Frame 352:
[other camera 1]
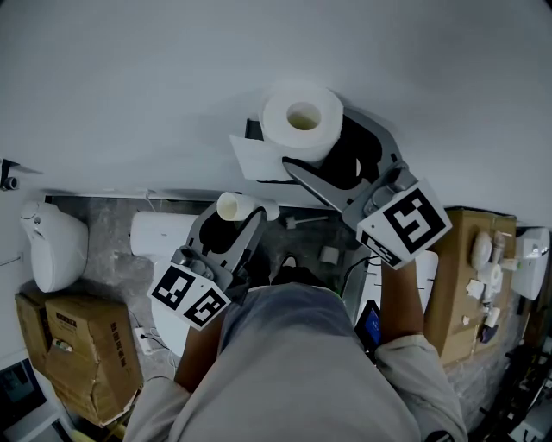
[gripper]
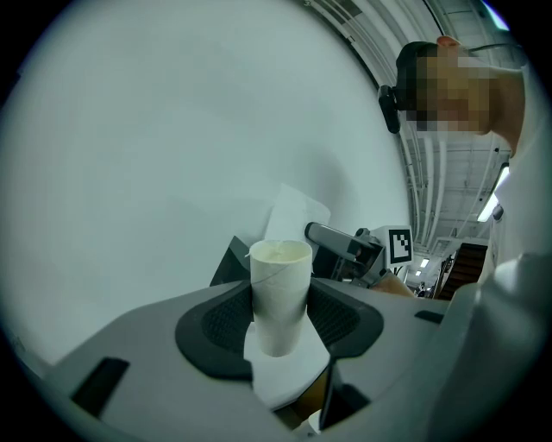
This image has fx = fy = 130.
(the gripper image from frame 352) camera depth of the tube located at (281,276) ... 73 mm.
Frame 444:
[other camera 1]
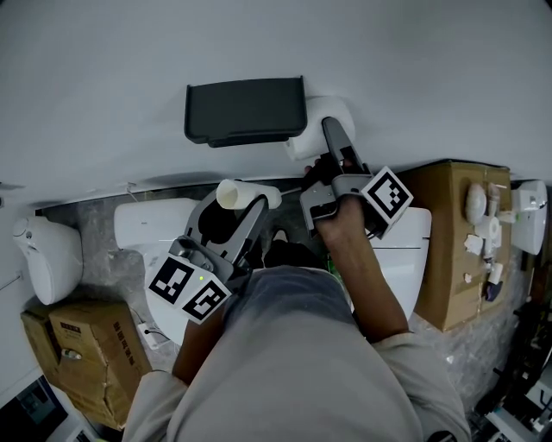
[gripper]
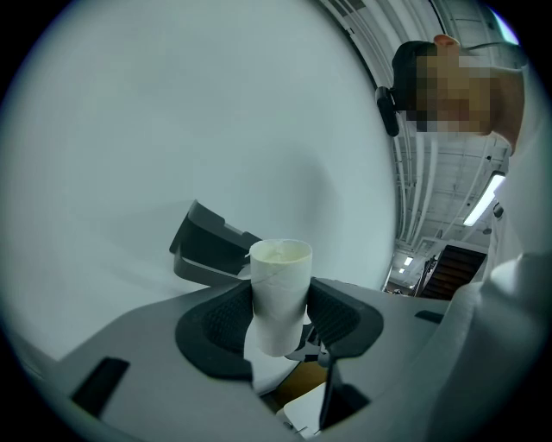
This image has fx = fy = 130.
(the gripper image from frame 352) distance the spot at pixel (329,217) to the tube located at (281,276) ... 298 mm.
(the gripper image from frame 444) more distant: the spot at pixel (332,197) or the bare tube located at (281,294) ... The spot at pixel (332,197).
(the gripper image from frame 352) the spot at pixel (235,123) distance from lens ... 187 mm.
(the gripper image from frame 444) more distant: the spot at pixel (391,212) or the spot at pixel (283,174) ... The spot at pixel (391,212).
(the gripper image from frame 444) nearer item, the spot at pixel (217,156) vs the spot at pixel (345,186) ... The spot at pixel (217,156).
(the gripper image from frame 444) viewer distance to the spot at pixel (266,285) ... 77 mm.
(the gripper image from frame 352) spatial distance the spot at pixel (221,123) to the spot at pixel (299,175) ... 177 mm.
